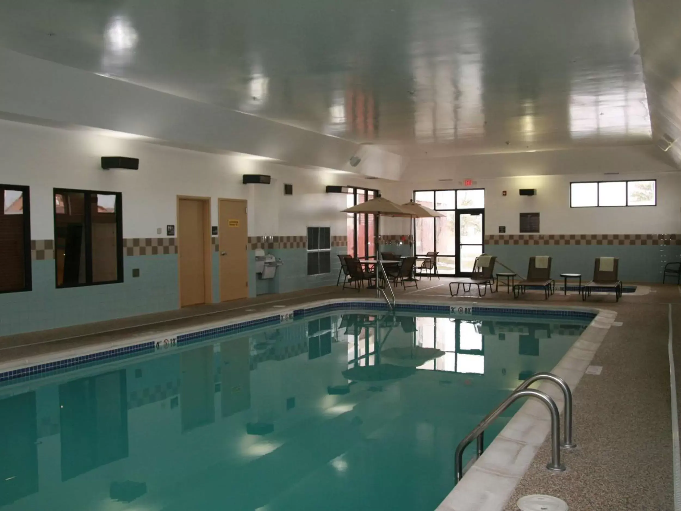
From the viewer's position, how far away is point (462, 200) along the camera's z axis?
1625 centimetres

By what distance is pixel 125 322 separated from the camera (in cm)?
853

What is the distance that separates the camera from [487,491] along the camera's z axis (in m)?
3.04

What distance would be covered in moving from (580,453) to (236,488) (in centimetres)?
205

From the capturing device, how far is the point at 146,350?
7.51m

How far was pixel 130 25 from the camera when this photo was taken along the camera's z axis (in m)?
5.44

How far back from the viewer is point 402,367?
706 centimetres

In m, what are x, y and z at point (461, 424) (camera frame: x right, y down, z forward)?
(0.97, 1.35, 4.96)

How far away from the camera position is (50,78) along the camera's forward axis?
22.8 feet

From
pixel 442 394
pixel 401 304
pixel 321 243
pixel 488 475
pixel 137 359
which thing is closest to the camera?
pixel 488 475

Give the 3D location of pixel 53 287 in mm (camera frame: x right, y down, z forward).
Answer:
(-3666, 410, 8015)

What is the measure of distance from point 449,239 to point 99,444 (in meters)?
13.0

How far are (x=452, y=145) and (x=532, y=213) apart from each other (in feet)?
11.3

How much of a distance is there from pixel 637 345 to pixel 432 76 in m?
3.74

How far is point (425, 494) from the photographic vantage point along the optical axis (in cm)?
369

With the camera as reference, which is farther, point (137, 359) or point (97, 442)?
point (137, 359)

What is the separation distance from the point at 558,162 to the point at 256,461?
12.1 meters

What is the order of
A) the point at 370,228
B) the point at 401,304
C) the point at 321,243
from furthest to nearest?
1. the point at 370,228
2. the point at 321,243
3. the point at 401,304

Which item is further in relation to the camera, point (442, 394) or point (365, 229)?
point (365, 229)

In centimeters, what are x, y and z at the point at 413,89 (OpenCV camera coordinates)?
(92, -209, 780)

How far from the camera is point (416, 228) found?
56.4 feet

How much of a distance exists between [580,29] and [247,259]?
24.4 feet

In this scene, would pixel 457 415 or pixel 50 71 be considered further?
pixel 50 71
